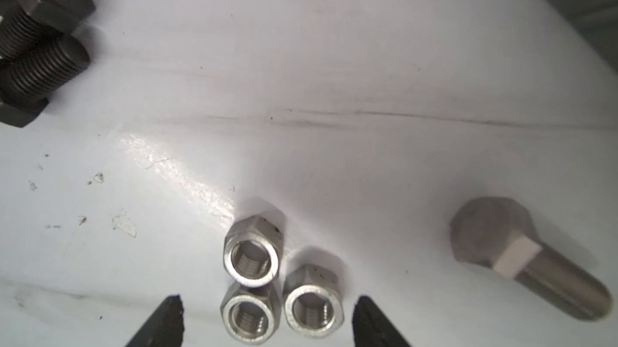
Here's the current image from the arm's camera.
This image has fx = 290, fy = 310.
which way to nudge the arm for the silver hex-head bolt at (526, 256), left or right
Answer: Right
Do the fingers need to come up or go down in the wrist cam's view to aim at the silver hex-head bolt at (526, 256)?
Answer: Up
